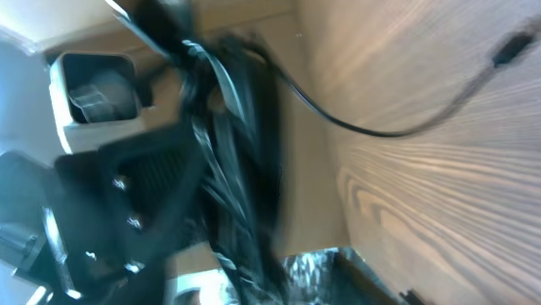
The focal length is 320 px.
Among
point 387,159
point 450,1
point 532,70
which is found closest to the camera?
point 532,70

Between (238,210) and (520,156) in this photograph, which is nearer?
(238,210)

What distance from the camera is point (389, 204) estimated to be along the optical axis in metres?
0.507

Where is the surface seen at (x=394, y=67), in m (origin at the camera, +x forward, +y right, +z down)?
(0.368, 0.141, -0.096)

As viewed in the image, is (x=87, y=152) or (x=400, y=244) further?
(x=400, y=244)

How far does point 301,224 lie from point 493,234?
662 mm

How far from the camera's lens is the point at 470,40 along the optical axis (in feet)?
0.778

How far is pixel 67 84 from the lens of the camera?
183 mm

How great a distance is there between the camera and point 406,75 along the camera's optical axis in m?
0.344

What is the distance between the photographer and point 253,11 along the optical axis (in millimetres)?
871

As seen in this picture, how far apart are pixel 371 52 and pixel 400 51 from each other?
8.1 centimetres

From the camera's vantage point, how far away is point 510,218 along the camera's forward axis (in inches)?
9.61

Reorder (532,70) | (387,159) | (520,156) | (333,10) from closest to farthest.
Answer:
1. (532,70)
2. (520,156)
3. (387,159)
4. (333,10)

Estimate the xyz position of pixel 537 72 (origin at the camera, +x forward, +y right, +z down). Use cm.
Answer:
(19.1, 15.5, -4.6)

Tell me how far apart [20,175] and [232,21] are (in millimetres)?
771

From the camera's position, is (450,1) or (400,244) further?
(400,244)

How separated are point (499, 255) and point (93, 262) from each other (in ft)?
0.982

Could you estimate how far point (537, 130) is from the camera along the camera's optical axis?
7.91 inches

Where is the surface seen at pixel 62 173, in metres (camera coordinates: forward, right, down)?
(0.153, -0.104, 0.011)

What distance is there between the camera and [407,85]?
34.7 cm

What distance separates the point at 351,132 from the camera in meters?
0.620

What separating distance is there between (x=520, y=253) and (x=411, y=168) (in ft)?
0.524

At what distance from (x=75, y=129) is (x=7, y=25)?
0.896 meters
